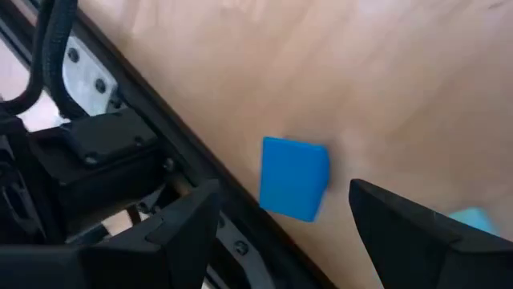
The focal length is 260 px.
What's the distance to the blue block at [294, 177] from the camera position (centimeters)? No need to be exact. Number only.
13

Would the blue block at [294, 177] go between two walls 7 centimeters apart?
yep

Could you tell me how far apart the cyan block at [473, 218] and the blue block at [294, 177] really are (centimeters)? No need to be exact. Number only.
8

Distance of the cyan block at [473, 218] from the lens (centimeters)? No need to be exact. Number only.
11

